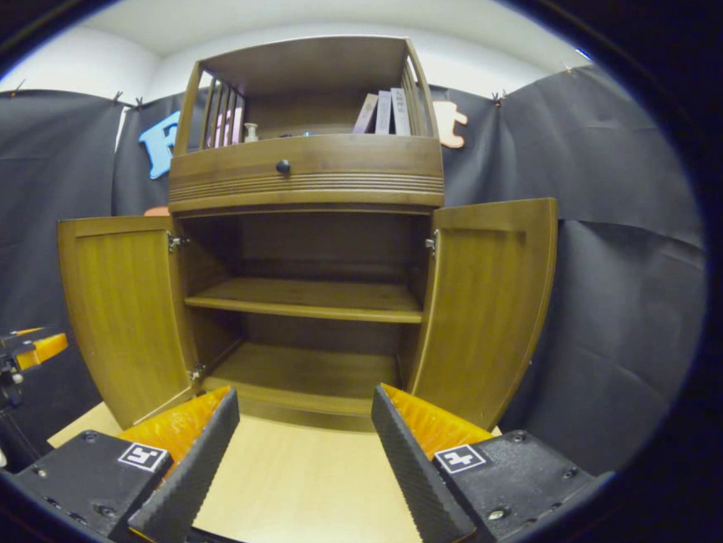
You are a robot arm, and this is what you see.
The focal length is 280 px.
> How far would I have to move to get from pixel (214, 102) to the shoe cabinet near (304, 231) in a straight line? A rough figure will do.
57 centimeters.
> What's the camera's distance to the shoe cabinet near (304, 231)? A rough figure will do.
84 centimeters.
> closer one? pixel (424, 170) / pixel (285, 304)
Pixel (424, 170).
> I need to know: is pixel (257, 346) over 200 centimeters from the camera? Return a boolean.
False
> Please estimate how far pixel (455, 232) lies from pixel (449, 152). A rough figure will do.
80 centimeters.
